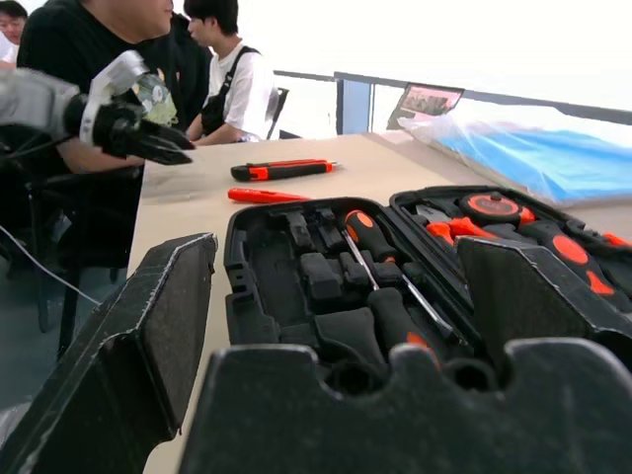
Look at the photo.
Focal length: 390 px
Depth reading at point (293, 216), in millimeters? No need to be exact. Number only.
344
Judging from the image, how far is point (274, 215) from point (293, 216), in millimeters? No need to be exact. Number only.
19
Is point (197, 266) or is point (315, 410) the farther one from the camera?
point (197, 266)
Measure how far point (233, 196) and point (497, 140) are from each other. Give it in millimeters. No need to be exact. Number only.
445
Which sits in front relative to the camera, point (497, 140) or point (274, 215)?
point (274, 215)
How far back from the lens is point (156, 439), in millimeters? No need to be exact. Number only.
66
